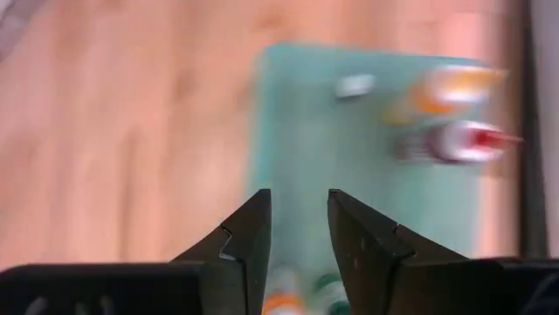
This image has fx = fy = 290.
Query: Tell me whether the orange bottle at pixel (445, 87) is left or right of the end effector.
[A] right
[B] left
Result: [A] right
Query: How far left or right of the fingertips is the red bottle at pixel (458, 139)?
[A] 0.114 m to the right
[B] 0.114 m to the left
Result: [A] 0.114 m to the right
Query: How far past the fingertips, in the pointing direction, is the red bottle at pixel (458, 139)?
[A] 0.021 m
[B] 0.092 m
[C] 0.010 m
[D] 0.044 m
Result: [B] 0.092 m
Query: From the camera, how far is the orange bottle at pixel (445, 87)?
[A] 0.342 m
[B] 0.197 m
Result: [B] 0.197 m
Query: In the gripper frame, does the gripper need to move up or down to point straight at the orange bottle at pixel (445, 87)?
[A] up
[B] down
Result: [A] up
